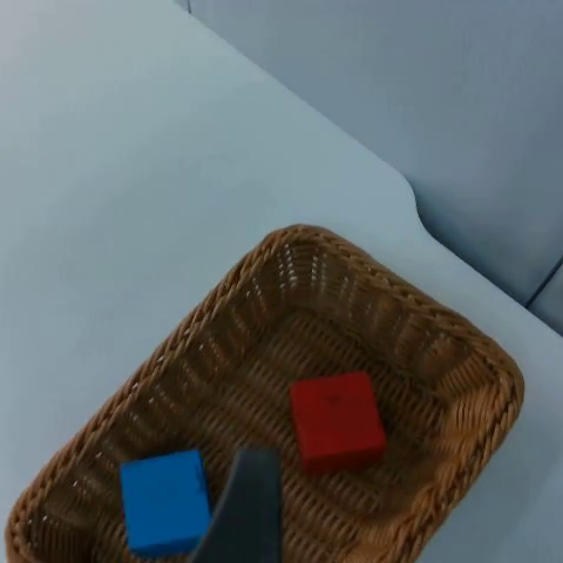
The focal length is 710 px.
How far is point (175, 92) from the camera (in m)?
0.627
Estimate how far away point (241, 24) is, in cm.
61.4
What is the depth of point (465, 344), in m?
0.451
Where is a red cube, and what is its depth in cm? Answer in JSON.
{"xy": [338, 420], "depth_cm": 43.3}
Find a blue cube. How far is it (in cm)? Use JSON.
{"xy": [164, 503], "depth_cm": 41.8}
